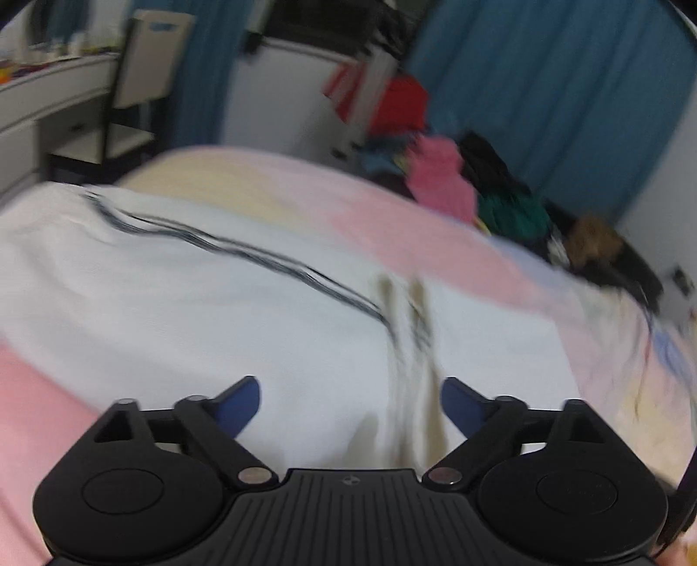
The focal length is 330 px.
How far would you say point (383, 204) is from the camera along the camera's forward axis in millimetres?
513

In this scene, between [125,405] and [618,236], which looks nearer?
[125,405]

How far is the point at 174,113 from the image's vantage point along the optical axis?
1385mm

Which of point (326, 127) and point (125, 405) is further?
point (326, 127)

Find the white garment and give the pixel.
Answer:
(196,304)

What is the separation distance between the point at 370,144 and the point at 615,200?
5.059ft

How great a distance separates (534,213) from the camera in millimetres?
1139

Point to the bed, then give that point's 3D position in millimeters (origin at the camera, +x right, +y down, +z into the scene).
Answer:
(392,209), at (71, -158, 515)

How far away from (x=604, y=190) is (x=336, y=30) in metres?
1.758

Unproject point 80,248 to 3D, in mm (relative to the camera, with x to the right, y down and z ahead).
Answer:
(-258, -55, 230)

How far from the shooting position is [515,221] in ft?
3.684

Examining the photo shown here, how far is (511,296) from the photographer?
1.583ft

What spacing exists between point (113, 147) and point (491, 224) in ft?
4.992

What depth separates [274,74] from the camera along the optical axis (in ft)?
4.462

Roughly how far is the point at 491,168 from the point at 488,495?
1.483 m

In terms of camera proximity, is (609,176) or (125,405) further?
(609,176)

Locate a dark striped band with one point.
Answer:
[244,255]

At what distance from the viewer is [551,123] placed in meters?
1.261

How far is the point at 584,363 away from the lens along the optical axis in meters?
0.438

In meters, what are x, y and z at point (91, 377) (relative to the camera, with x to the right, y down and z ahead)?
(-0.181, 0.051, 0.172)
